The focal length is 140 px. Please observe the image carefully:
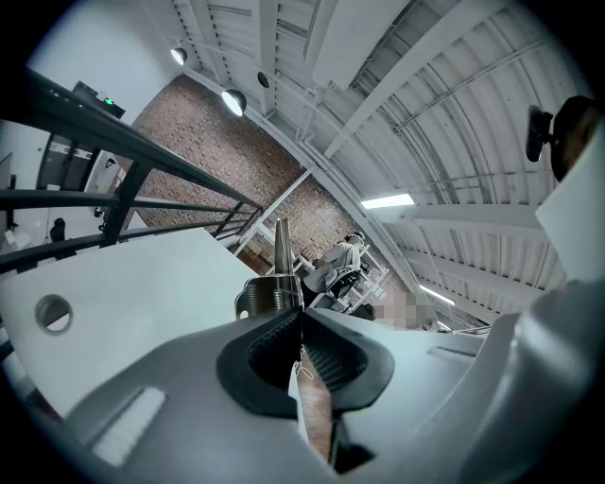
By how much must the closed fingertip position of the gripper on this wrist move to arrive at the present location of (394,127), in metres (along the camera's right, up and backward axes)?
(1.214, 1.504, -1.257)

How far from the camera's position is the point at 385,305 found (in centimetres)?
421.0

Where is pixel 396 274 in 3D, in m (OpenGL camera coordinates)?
(3.166, -1.177, -4.114)

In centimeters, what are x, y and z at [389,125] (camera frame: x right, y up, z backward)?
(118.6, 150.6, -140.6)

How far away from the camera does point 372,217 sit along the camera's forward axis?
10.477 ft

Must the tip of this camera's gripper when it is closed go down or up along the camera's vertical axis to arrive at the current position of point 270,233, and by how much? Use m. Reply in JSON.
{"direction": "up", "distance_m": 0.136}

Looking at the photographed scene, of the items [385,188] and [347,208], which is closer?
[385,188]

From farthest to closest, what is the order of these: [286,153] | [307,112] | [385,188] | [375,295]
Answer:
[375,295], [286,153], [385,188], [307,112]

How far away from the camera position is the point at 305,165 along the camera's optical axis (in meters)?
3.130

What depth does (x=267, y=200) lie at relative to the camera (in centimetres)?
317.3

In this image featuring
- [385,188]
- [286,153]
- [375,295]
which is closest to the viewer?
[385,188]

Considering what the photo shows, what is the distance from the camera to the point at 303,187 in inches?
128.36

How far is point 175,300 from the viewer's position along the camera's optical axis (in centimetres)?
26.7

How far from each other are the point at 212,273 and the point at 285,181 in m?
3.082

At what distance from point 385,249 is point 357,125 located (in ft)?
10.996

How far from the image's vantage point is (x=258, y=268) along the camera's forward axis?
2.776m

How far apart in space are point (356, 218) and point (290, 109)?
3035 millimetres

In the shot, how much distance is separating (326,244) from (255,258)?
1.740 meters

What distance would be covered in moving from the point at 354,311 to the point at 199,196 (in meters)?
4.632

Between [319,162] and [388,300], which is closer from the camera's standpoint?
[319,162]

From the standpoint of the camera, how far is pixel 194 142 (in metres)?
2.619

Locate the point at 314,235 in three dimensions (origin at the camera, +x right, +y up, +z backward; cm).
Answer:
(34.3, 7.5, -345.9)

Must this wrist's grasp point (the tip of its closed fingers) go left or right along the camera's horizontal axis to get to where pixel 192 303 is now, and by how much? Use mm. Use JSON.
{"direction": "left", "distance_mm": 290}

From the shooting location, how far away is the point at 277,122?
296.2 cm

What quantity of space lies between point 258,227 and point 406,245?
4.007m

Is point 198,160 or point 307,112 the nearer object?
point 307,112

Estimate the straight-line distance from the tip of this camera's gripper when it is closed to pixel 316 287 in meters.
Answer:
1.520
